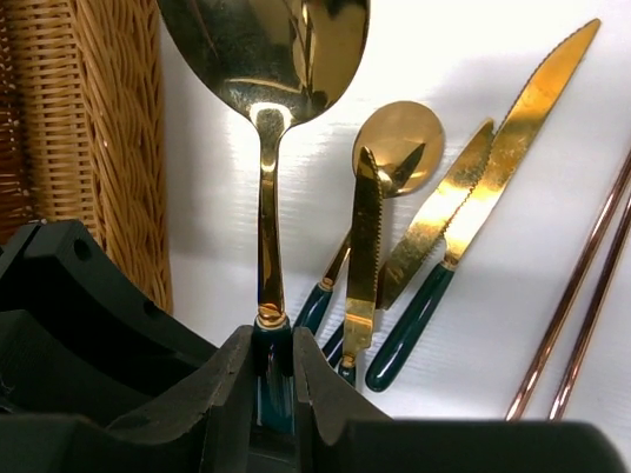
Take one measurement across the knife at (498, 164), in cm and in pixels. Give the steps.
Actual size ≈ 19.0 cm
Opposite edges: (369, 388), (577, 31)
Size in the image = √((577 - 369)² + (388 - 31)²) = 413 px
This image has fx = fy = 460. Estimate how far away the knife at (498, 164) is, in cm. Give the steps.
Distance from the camera = focal length · actual size / size in the image = 460 · 19.0 / 413 = 21.2 cm
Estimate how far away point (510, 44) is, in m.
0.197
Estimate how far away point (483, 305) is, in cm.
22.9
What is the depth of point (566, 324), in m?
0.216
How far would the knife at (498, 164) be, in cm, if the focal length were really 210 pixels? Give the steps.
Distance from the camera = focal length · actual size / size in the image = 210 · 19.0 / 413 = 9.7 cm
